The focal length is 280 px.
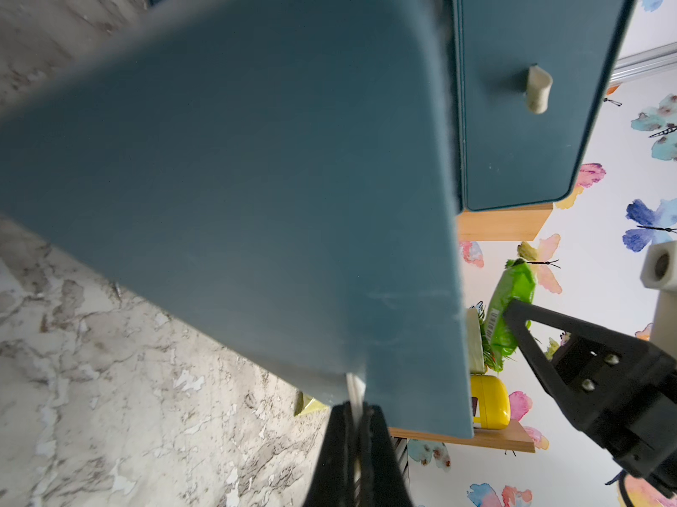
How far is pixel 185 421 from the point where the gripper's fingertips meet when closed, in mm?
105

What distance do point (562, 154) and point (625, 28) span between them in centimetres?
6.5

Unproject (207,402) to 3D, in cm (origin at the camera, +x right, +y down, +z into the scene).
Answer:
(-7.4, 8.0, 16.4)

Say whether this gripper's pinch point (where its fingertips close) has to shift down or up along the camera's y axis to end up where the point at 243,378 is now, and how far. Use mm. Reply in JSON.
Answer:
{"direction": "down", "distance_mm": 26}

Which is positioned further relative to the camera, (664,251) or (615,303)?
(615,303)

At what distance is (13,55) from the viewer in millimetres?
107

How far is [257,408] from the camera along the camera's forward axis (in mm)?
200

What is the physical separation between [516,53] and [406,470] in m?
0.700

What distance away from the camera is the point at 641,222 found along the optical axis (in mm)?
535

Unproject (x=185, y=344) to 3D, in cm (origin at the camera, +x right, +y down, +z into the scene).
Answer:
(-8.1, 4.6, 15.5)

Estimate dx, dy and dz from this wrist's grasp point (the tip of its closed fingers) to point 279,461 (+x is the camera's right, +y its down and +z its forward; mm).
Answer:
(-50, 96, 121)

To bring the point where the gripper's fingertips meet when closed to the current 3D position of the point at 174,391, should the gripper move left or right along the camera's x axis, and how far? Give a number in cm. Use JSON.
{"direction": "left", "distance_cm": 8.8}

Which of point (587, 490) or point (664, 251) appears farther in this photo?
point (587, 490)

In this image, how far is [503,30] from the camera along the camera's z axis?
13.3 centimetres

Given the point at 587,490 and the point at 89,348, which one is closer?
the point at 89,348

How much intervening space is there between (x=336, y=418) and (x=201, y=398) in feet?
0.363

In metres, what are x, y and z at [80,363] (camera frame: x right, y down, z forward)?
(-0.099, 0.040, 0.114)

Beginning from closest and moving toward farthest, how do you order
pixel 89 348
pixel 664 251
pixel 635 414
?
pixel 89 348
pixel 635 414
pixel 664 251

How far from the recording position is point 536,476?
513 millimetres

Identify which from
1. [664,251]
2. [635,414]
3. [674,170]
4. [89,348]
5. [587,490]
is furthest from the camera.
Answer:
[674,170]

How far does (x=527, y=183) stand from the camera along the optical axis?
197 millimetres

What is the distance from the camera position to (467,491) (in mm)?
550

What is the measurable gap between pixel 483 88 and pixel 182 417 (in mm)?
229

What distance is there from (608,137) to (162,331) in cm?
85.3

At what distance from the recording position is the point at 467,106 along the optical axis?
162 mm

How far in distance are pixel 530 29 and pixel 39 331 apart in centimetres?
23.2

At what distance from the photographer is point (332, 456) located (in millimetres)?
72
